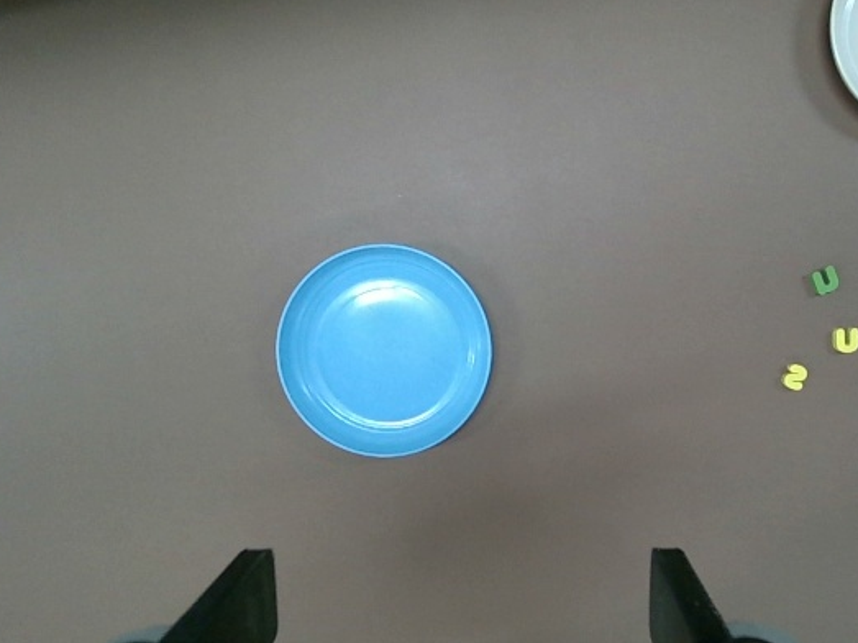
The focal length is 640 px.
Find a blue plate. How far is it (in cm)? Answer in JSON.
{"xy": [386, 348], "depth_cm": 60.5}
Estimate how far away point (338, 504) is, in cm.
61.9
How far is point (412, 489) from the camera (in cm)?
62.1
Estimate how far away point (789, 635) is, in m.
0.644
